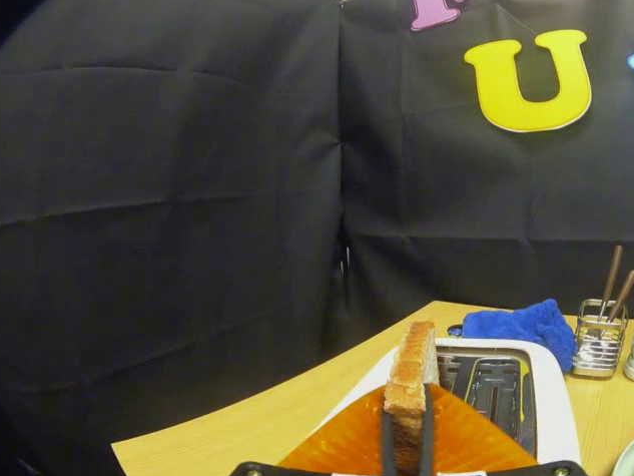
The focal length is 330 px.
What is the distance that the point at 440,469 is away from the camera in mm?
64

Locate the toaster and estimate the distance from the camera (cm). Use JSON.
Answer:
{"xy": [552, 397], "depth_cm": 11.4}

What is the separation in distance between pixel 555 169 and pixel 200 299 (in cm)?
86.0

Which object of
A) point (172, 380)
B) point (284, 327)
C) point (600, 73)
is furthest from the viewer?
point (284, 327)

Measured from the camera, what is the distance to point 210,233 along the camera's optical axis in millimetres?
776

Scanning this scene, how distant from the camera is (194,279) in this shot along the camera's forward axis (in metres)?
0.74

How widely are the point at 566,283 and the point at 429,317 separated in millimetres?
313

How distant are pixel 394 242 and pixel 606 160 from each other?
1.937ft

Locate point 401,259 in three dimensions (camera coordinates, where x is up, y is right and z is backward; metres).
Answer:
(-0.065, 0.226, -0.867)

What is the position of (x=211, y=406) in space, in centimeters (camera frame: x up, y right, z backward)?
(-48.5, -31.4, -73.1)

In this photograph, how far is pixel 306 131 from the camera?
0.94 metres

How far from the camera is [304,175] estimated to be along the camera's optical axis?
947mm

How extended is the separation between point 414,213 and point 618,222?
0.50 meters

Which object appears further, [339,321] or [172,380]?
[339,321]

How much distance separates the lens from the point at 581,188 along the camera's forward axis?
48.3 cm

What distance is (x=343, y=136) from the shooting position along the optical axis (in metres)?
1.00

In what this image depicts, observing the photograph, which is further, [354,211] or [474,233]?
[354,211]

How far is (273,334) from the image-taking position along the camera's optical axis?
882 millimetres
